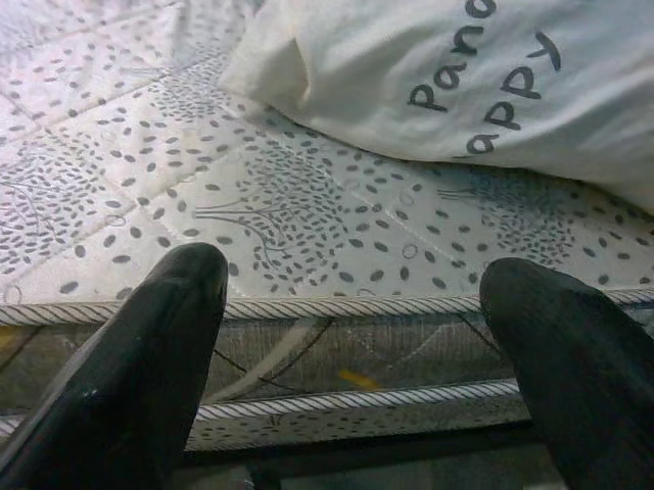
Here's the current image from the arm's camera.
Which object lies further away from the lens, the point at <358, 305> or the point at <222, 430>?
=> point at <222, 430>
Which object lies further away from the lens, the point at <113, 338> or the point at <356, 40>?
=> point at <356, 40>
camera to the pillow at <460, 71> distance pls
I need it in meters. Number only.
=> 0.227
how far is the point at <295, 348> from the pillow at <460, 71> in real life
I need it in meters. Number only.
=> 0.174
Looking at this photo, what's the depth of the point at <561, 93>, in meters? Number only.
=> 0.217
Guess how far the point at <295, 348> is from the lens. I need it in meters. Number only.
=> 0.219
